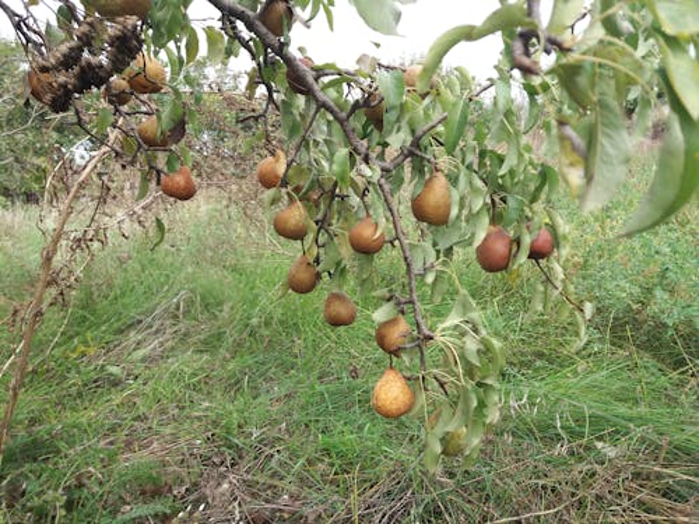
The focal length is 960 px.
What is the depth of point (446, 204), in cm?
137.7
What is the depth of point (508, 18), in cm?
86.7
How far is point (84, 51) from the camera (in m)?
1.353
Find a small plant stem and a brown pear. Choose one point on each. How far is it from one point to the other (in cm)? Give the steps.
Small plant stem: pixel (558, 288), depth ~ 150.3 cm
Brown pear: pixel (434, 200), depth ~ 137.2 cm
Gap in the image plane ~ 24.3 cm
Depth gap = 150.3 - 137.2 = 13.1 cm
Distance = sqrt(gap in the image plane**2 + depth gap**2) = sqrt(24.3**2 + 13.1**2) = 27.6 cm
